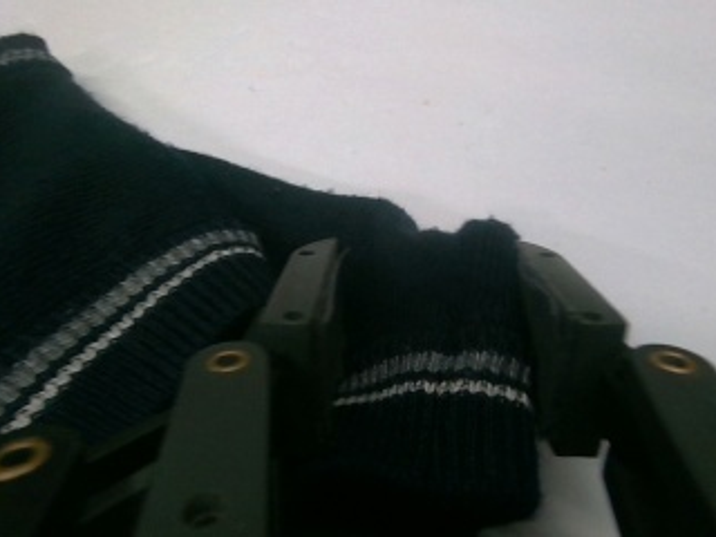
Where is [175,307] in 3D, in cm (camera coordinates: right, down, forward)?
(-3.6, 0.8, 9.9)

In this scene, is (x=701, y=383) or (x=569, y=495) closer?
(x=701, y=383)

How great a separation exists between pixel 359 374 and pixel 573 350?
39 millimetres

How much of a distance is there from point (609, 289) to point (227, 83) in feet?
0.462

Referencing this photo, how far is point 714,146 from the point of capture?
13.6 cm

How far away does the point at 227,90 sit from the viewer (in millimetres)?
171

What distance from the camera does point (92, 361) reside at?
0.314 ft

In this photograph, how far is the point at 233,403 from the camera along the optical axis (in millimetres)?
61

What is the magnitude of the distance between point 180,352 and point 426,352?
0.156 feet

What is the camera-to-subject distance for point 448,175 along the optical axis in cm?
14.1

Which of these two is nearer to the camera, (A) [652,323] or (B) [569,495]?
(B) [569,495]

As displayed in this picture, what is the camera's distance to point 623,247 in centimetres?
12.2

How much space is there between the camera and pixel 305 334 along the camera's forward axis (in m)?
0.075

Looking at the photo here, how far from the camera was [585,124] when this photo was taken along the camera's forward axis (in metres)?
0.147

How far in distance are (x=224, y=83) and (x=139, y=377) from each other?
0.384 feet

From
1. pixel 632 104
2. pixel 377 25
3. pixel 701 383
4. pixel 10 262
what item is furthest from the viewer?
pixel 377 25

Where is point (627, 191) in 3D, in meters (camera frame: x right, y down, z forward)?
(0.075, -0.022, 0.131)

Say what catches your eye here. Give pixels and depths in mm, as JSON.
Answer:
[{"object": "sweater", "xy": [52, 224], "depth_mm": 116}]
